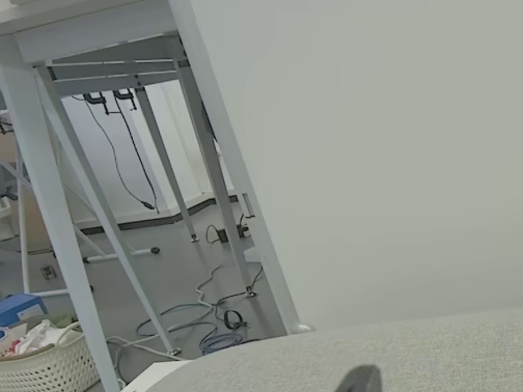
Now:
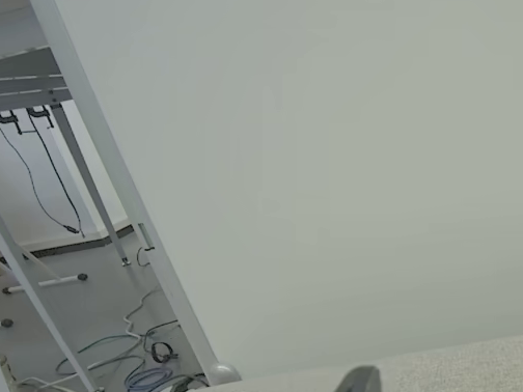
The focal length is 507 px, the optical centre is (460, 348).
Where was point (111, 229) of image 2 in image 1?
[183, 207]
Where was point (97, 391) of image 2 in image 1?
[174, 351]
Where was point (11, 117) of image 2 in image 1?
[100, 98]
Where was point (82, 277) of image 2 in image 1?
[155, 250]
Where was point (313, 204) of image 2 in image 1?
[396, 182]
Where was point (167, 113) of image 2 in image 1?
[276, 97]
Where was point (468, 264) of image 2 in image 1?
out of view
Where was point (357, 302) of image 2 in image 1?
[427, 272]
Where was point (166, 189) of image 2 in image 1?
[269, 164]
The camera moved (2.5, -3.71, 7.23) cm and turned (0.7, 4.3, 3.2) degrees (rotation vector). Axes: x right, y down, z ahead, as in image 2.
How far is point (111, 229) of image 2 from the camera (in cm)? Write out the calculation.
Same point in image 1: (183, 207)
Lens distortion: too large to triangulate
Depth ≈ 228.2 cm
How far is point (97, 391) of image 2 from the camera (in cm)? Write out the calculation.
Same point in image 1: (174, 351)
Lens distortion: too large to triangulate
Depth ≈ 128.3 cm
